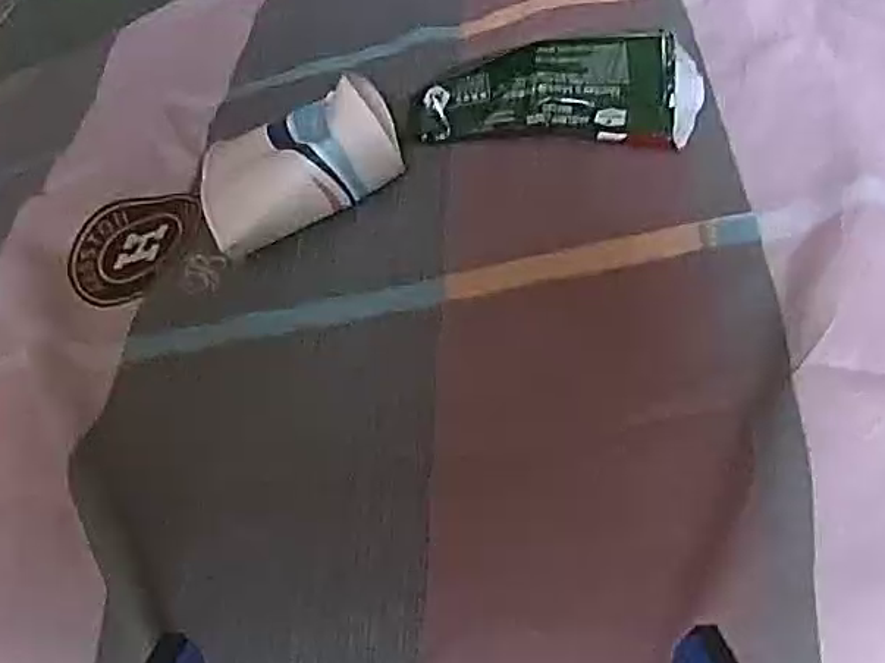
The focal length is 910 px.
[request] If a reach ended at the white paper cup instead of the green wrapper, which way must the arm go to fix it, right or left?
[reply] right
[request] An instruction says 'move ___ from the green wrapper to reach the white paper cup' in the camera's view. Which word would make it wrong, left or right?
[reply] right
